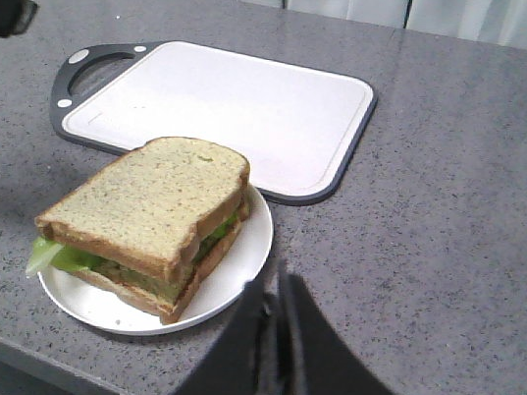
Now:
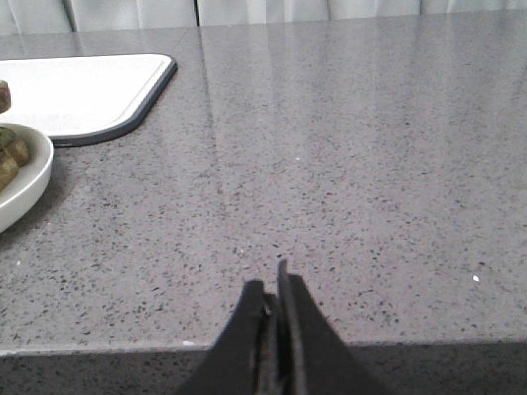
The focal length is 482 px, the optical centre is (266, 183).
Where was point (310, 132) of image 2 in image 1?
[492, 255]
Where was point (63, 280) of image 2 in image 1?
hidden
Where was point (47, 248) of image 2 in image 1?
hidden
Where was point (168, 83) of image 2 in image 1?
[366, 127]
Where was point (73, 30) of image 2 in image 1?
[283, 7]
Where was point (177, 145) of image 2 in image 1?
[366, 232]
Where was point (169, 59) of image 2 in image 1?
[371, 91]
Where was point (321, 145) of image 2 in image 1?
[499, 281]
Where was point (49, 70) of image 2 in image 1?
[264, 79]
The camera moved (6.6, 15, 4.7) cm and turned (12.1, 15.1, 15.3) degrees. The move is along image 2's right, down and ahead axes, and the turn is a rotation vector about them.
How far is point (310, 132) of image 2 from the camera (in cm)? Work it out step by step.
Match in image 1: (492, 255)
Lens distortion: small
Corrected for the turn = (492, 255) rotated by (-12.1, -15.1, -15.3) degrees = (381, 308)
Shift in y = 308 - 132 = 176 px
Pixels from centre = 308 - 183 = 125 px
Depth = (focal length * move down - pixels from centre * move ahead) / shift = (482 * 15 - 125 * 4.7) / 176 = (7230 - 587.5) / 176 = 6642.5 / 176 = 37.7 cm
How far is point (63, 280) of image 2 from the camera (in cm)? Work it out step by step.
Match in image 1: hidden, so can't triangulate
Depth ~ 23.7 cm
